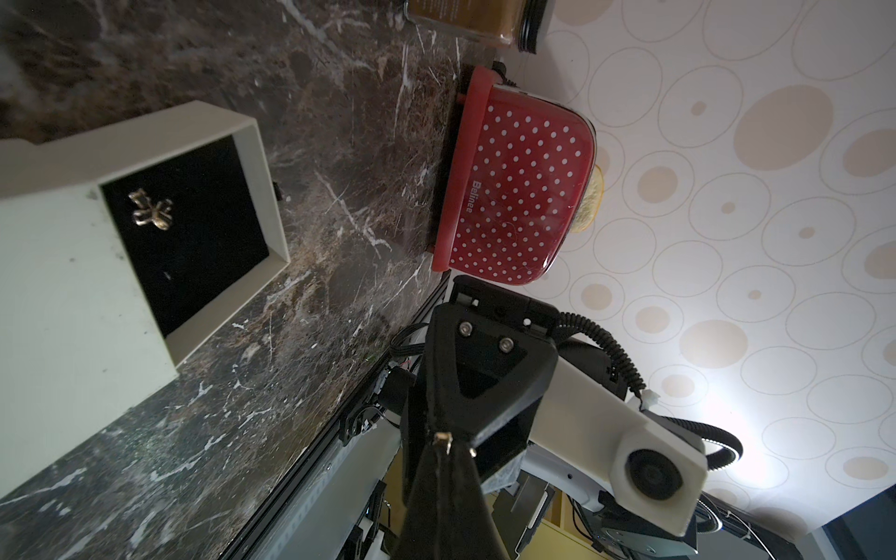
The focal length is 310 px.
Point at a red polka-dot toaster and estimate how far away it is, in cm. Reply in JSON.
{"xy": [524, 152], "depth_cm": 40.5}
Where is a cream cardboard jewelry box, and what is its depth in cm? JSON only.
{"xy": [88, 351], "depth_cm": 9.7}
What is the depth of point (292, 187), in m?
0.203
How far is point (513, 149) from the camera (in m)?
0.405
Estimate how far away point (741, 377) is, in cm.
61.3
